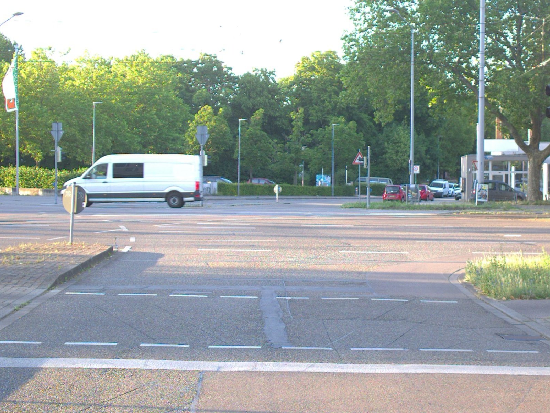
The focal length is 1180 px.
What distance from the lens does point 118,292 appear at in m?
16.3

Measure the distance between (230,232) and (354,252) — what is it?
21.1 feet

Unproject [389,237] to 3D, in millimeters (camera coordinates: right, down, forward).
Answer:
(2873, 786, 29470)

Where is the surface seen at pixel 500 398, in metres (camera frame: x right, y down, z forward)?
(1.72, 1.45, 8.98)

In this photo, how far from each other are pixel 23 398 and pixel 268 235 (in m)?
21.3

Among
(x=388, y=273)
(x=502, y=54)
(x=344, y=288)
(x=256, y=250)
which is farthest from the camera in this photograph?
(x=502, y=54)

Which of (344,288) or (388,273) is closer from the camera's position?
(344,288)

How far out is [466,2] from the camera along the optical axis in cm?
6687

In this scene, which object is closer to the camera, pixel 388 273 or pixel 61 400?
pixel 61 400

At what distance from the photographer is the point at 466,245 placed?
1079 inches

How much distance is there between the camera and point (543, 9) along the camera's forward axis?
2585 inches

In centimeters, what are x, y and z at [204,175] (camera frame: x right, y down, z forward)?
(-335, -148, 5612)

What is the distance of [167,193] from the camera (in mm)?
56138

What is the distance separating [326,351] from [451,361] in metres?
1.25

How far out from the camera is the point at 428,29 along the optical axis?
6465cm

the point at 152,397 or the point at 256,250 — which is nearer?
the point at 152,397

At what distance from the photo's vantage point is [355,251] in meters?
25.7

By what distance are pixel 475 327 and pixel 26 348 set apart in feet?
17.5

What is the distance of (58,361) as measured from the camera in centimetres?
1030

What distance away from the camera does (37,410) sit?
8159 millimetres

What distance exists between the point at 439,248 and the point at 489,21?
133 feet

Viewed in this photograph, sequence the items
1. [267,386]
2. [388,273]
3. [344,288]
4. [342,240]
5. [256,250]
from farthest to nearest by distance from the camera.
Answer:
[342,240], [256,250], [388,273], [344,288], [267,386]

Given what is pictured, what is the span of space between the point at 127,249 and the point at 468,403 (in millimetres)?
17008
